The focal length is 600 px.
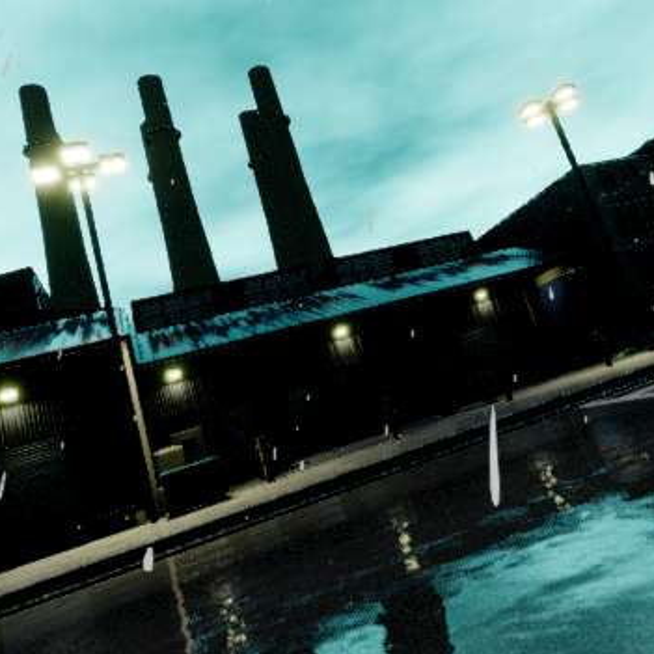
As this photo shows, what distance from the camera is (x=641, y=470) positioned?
5868mm

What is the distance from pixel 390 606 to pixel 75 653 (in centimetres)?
348

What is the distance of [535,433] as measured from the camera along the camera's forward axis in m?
11.2

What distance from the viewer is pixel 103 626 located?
270 inches

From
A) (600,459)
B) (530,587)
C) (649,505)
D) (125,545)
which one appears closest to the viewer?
(530,587)

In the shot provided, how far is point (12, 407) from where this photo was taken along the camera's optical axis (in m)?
23.5

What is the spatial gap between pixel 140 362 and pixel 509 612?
76.2 feet

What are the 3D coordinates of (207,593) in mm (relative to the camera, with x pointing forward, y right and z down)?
(6798, -1266, 2814)

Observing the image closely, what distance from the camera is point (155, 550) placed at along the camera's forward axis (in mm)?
10925

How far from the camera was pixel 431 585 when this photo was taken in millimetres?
4561

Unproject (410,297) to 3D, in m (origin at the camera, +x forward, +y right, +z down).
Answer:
(28.57, 4.07, -1.56)

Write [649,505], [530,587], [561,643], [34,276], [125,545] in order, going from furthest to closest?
[34,276]
[125,545]
[649,505]
[530,587]
[561,643]

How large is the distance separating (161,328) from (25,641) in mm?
27779

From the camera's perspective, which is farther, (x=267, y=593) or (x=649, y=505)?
(x=267, y=593)

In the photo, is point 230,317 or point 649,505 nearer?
point 649,505

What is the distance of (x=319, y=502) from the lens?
448 inches

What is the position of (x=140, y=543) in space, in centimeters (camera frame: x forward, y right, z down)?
(1156, -340, 389)

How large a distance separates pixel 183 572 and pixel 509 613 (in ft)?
19.8

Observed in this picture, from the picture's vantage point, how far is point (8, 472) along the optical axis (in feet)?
76.1

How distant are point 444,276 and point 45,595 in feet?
84.1

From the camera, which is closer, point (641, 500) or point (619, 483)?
point (641, 500)

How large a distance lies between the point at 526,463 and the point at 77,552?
34.3 feet

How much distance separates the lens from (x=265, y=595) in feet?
19.3
